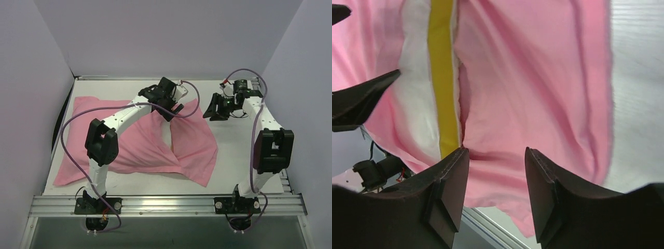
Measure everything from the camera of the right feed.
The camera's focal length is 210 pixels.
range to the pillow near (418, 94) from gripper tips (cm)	21.3
